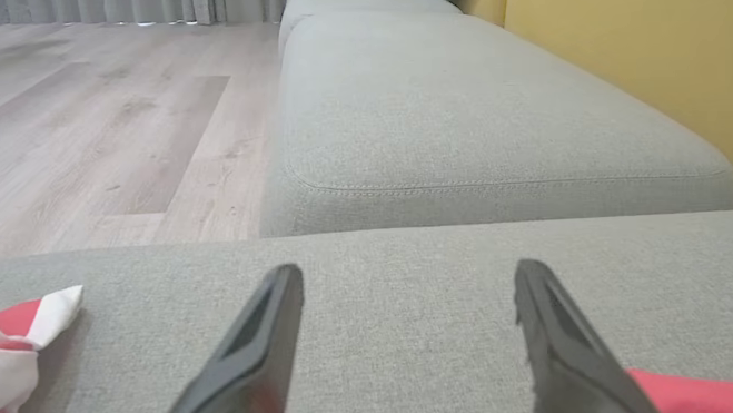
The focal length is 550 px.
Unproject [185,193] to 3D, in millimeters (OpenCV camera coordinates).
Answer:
(-422, -30, 1307)

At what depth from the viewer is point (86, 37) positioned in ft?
10.071

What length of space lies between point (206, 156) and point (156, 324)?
1.273 meters

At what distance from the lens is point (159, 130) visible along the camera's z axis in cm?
172.0

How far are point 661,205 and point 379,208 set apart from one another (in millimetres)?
315

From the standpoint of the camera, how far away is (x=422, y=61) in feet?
2.959

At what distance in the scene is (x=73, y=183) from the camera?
1369 millimetres

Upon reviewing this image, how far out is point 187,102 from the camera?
198.7 cm

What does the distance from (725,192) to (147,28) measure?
11.168ft

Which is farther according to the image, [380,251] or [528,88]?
[528,88]

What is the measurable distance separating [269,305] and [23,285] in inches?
12.89

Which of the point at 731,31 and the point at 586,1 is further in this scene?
the point at 586,1

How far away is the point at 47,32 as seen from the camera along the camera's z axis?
10.393 ft

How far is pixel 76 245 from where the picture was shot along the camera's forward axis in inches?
43.37

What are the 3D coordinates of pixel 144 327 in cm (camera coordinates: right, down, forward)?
(-12.0, 6.6, 30.0)

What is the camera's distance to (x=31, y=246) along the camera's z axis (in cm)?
109.1

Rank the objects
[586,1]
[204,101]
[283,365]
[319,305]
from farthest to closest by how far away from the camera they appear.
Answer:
[204,101], [586,1], [319,305], [283,365]

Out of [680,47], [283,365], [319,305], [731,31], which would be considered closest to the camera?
[283,365]

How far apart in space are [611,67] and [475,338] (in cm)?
85.9

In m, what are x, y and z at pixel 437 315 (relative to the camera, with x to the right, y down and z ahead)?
(0.039, 0.060, 0.295)

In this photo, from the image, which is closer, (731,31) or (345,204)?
(345,204)

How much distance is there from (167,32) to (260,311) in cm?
341.2

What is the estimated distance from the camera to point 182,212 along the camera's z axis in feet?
4.030
